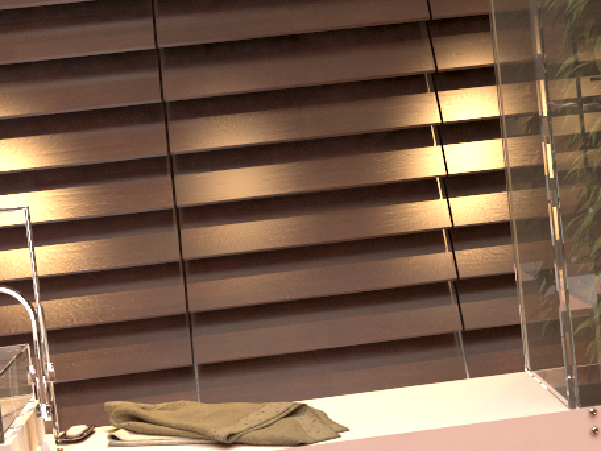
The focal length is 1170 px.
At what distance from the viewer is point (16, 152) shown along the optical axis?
4.15m

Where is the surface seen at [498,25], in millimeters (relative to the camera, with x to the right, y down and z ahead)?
(425, -428, 2475)

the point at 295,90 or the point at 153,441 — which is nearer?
the point at 153,441

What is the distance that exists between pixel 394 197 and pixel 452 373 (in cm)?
68

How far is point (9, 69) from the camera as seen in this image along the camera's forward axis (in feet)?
13.7

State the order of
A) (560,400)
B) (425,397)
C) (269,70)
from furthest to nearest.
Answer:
(269,70) → (425,397) → (560,400)

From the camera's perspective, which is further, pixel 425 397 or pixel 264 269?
pixel 264 269

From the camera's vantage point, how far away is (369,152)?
424 cm

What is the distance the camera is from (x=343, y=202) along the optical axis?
168 inches

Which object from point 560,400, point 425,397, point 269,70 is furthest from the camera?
point 269,70

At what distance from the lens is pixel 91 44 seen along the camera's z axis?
13.5 ft

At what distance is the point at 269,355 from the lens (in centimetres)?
424

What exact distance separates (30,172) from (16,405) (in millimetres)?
1962

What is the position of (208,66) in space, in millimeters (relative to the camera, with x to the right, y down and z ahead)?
(-327, -569, 4176)

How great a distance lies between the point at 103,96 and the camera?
13.5 feet

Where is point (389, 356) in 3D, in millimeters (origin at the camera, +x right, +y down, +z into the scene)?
(328, 481, 4316)

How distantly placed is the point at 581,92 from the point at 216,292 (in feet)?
7.29

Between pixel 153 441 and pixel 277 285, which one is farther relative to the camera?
pixel 277 285

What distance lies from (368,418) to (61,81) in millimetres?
2206

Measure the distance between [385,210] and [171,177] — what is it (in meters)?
0.80

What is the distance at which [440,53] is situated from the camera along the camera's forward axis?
4190 mm

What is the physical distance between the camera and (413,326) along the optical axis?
426cm

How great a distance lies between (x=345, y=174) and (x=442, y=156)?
359mm
